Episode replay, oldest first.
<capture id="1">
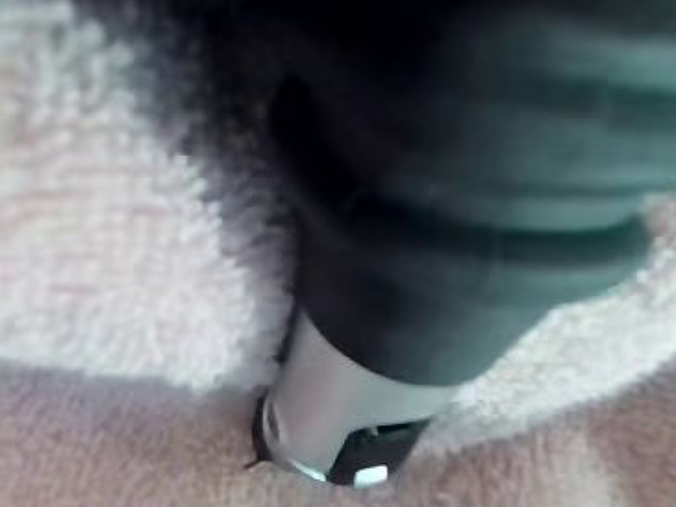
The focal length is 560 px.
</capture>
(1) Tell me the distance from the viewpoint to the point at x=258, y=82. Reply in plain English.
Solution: I'd estimate 96 mm.
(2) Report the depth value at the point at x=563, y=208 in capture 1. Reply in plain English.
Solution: It's 84 mm away.
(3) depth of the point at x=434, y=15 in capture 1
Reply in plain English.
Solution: It's about 66 mm away.
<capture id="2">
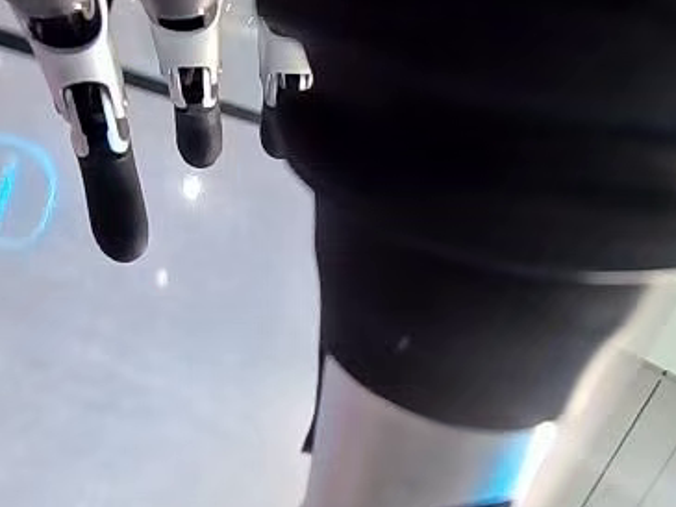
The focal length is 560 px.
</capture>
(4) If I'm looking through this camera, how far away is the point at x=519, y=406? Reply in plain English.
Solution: Depth: 67 mm.
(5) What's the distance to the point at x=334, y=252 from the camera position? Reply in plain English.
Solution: Around 65 mm.
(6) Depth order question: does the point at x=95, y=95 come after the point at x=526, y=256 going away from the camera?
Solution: yep
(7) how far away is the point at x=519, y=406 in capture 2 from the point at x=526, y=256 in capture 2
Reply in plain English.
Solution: 20 mm
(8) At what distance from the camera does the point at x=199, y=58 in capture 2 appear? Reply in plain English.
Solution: Roughly 135 mm.
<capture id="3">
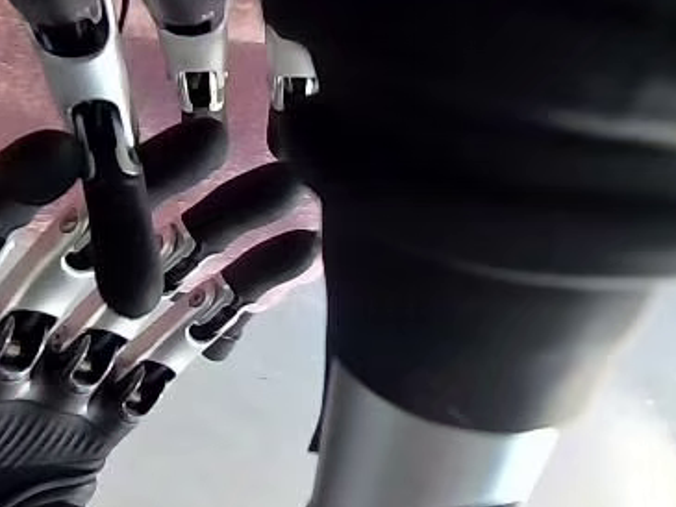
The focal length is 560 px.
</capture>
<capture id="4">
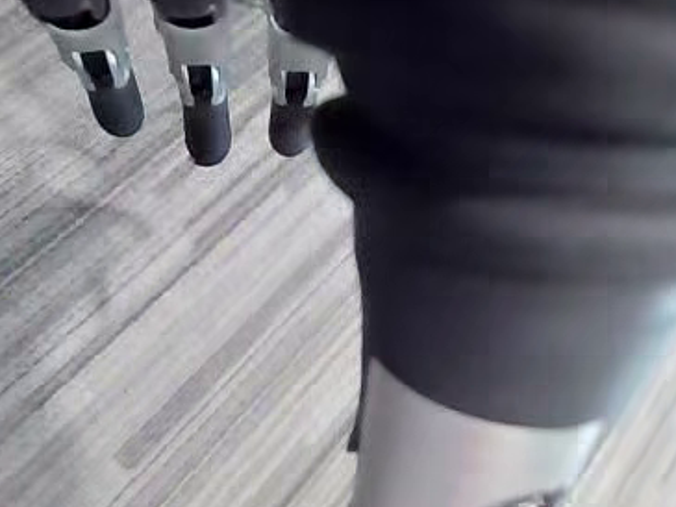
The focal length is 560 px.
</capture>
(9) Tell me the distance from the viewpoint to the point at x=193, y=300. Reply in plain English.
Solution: About 612 mm.
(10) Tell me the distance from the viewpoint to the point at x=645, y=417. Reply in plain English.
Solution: The point at x=645, y=417 sits about 1117 mm away.
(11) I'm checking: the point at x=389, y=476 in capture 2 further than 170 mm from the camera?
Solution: nope
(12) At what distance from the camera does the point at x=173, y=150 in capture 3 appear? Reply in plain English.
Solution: It's about 146 mm away.
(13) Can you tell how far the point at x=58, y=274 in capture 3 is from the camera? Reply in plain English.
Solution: Around 132 mm.
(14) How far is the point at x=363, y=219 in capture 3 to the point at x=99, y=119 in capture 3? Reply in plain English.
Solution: Best guess: 88 mm.
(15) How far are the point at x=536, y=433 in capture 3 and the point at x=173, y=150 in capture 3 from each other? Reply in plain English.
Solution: approx 112 mm
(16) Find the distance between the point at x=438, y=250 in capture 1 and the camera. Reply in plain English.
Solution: The depth is 85 mm.
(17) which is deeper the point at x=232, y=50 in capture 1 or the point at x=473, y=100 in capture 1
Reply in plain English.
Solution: The point at x=232, y=50 in capture 1 is deeper.
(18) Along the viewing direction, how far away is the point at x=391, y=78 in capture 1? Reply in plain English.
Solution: Estimated at 72 mm.
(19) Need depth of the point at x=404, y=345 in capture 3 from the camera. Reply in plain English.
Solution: Depth: 67 mm.
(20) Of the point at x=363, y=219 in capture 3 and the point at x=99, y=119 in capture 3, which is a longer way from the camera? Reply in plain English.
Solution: It would be the point at x=99, y=119 in capture 3.
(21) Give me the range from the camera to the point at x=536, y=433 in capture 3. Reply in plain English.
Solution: 73 mm.
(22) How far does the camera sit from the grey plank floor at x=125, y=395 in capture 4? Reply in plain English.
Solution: Estimated at 576 mm.
